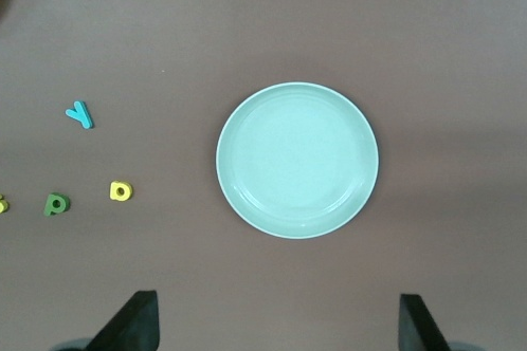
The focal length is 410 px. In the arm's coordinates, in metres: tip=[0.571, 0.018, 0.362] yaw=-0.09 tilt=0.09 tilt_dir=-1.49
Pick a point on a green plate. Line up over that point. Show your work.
Green plate: pixel (296, 146)
Where the gripper would land: (293, 142)
Error right in the image ~ 0.005 m
Error up in the image ~ -0.006 m
Image right, in the arm's axes = (cos(yaw), sin(yaw)) = (cos(-0.09), sin(-0.09)) = (0.996, -0.090)
Image up, in the arm's axes = (-sin(yaw), cos(yaw)) = (0.090, 0.996)
Move = error right * image right + error up * image up = 0.005 * (0.996, -0.090) + (-0.006) * (0.090, 0.996) = (0.004, -0.006) m
New position = tip + move = (0.571, 0.018) + (0.004, -0.006) = (0.575, 0.012) m
Distance to move = sqrt(0.004**2 + (-0.006)**2) = 0.007 m
Lined up already (within 0.02 m)? 0.007 < 0.02, so yes
